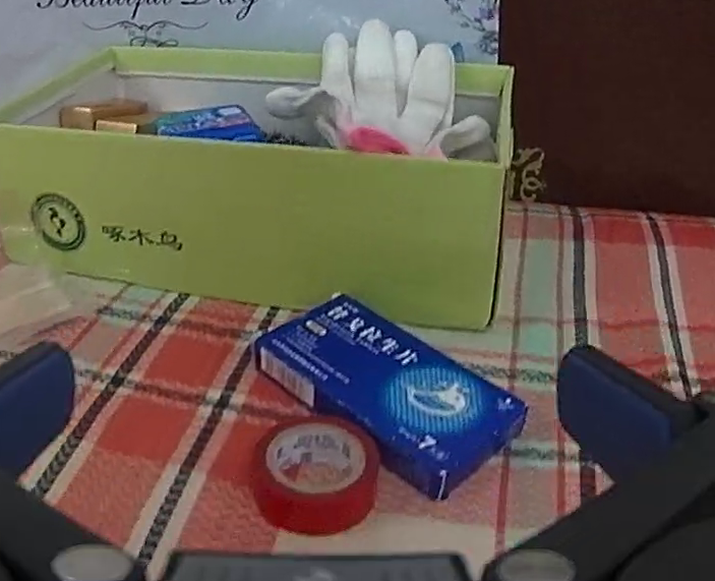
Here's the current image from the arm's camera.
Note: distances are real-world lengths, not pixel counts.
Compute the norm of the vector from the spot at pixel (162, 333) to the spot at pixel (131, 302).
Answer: 3.4 cm
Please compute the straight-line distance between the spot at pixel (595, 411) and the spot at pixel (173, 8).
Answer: 44.6 cm
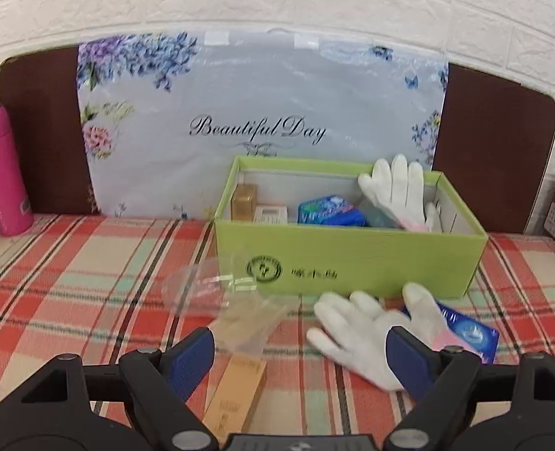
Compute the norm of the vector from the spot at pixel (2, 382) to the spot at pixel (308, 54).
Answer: 48.4 cm
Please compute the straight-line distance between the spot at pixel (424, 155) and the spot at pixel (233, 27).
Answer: 30.4 cm
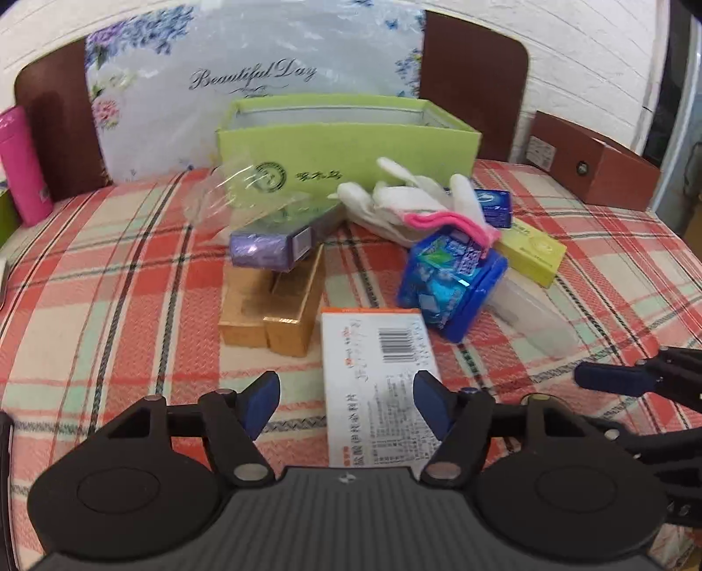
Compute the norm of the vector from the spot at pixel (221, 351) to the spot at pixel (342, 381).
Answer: 8.8 cm
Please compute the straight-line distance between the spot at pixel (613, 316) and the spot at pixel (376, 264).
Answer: 25.4 cm
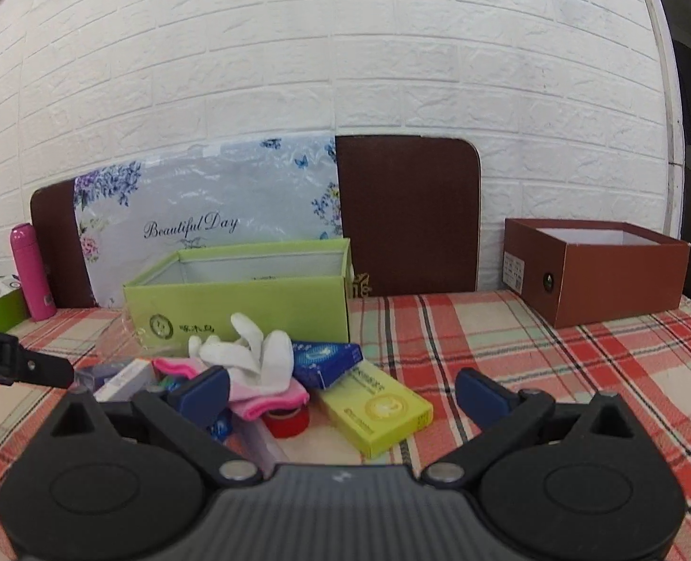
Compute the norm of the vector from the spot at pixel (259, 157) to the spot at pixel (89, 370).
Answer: 36.8 cm
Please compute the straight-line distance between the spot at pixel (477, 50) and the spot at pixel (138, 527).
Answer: 62.2 cm
